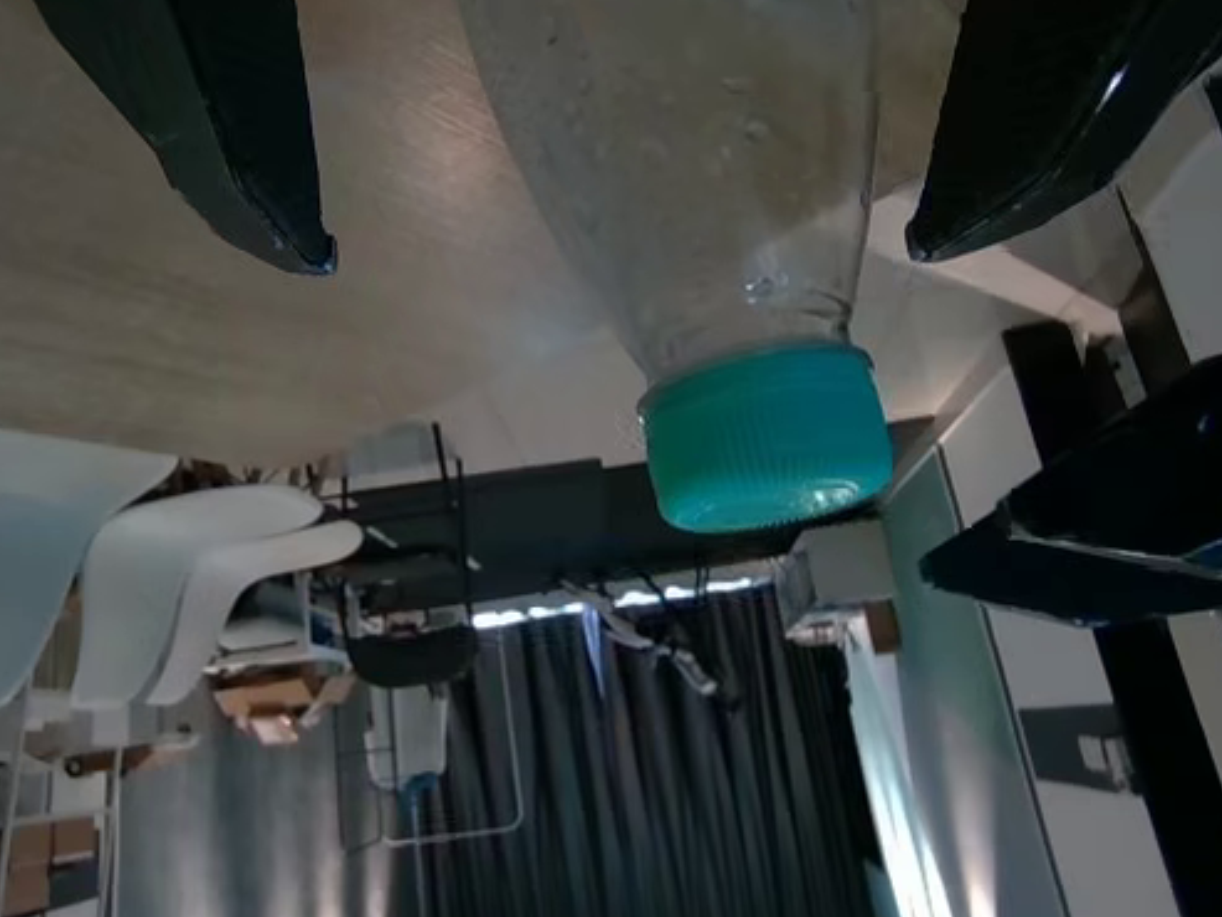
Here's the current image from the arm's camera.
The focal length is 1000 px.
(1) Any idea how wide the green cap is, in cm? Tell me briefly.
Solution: 1.6cm
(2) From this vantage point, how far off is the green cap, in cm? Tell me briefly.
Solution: Close to 9.4cm.
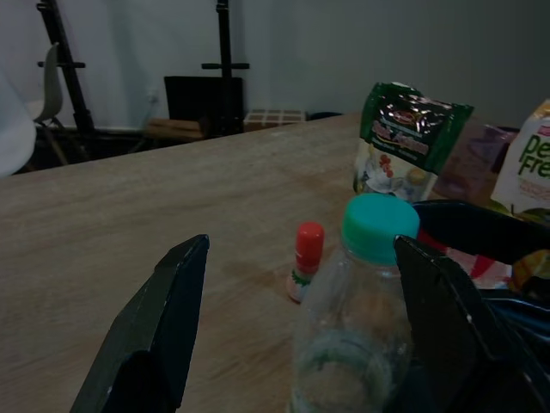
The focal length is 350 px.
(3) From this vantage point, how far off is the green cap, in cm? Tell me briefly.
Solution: Close to 14.6cm.
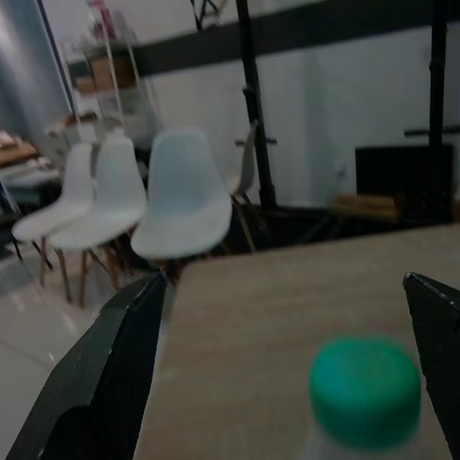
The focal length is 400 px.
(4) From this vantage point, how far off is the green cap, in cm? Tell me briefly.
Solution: Close to 11.0cm.
